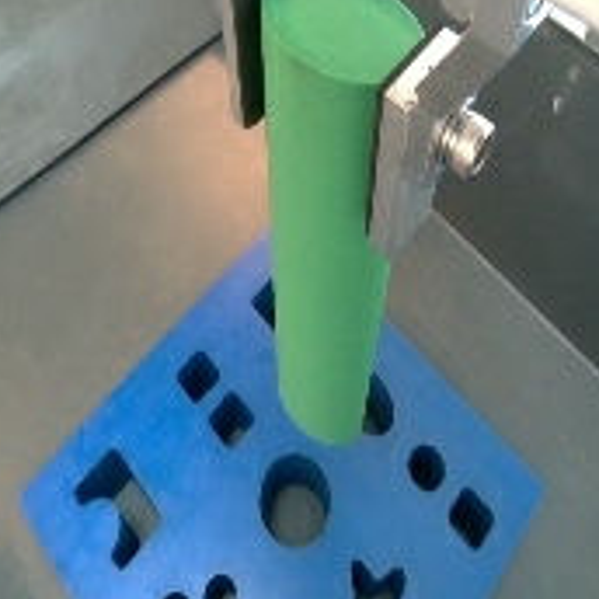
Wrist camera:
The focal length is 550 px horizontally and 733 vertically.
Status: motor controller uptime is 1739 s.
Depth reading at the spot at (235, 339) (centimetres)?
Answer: It's about 37.1 cm away.
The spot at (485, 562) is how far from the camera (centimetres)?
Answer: 31.6 cm.
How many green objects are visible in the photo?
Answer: One green object.
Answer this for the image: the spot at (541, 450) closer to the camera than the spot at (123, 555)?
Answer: No.
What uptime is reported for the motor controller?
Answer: 1739 s
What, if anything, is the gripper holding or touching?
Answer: The gripper is holding a long green rod-shaped piece.
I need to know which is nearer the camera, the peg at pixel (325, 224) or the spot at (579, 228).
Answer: The closer one is the peg at pixel (325, 224).
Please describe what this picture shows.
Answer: A gripper holds a green rod-shaped piece above a blue board with variously shaped holes, which rests on a grey surface.
